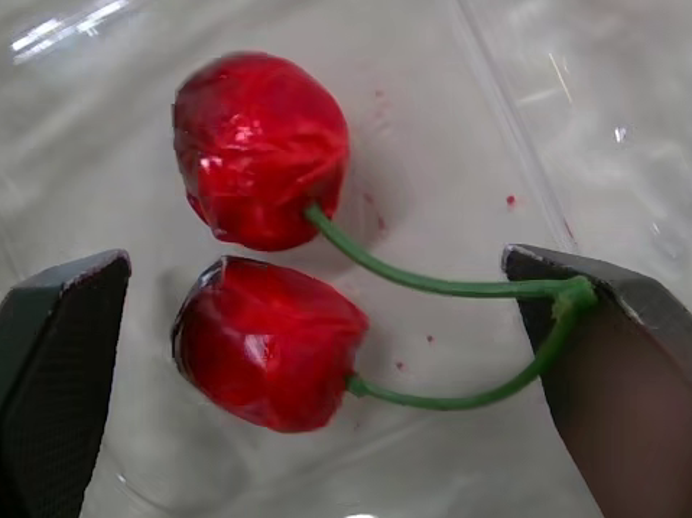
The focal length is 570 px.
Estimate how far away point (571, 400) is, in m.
0.074
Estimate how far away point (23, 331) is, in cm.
6.7
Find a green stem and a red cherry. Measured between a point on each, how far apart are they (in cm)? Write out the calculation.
Green stem: at (538, 287), depth ~ 7.9 cm
Red cherry: at (265, 338), depth ~ 8.9 cm
Gap in the image plane ~ 4.0 cm
Depth gap = 8.9 - 7.9 = 1.0 cm
Straight-line distance = sqrt(gap in the image plane**2 + depth gap**2) = sqrt(4.0**2 + 1.0**2) = 4.1 cm
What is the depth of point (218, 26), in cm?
11.8
